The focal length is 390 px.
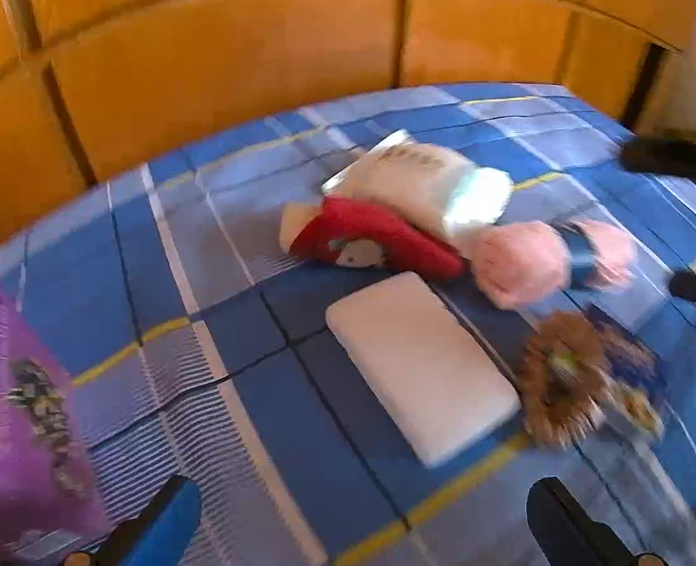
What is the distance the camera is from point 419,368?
0.184 metres

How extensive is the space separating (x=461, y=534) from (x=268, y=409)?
110 mm

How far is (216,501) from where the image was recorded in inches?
5.97

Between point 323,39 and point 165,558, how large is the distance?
463mm

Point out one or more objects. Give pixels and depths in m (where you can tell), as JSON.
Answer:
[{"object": "blue plaid bed", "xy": [301, 556], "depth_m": 0.136}, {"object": "brown scrunchie", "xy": [561, 379], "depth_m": 0.165}, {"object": "blue band", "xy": [578, 253]}, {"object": "red plush", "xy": [372, 235], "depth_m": 0.223}, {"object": "white tissue pack", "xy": [423, 181], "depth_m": 0.255}]

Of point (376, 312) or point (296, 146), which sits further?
point (296, 146)

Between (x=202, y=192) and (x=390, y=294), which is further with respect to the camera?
(x=202, y=192)

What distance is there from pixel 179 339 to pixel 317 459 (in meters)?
0.106

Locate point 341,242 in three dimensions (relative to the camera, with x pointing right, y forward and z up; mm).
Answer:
(-4, 230, 24)

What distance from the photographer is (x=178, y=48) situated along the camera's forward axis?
0.309 m

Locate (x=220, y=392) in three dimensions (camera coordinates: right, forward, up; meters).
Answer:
(-0.066, 0.189, -0.054)

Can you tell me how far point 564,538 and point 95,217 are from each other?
0.373 m

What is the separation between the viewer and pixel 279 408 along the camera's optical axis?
184mm

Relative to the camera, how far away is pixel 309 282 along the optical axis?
0.237 meters

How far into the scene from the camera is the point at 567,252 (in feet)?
0.706

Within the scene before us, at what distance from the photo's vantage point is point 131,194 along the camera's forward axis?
309 mm

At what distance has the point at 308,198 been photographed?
29.2 centimetres

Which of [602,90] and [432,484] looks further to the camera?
[602,90]
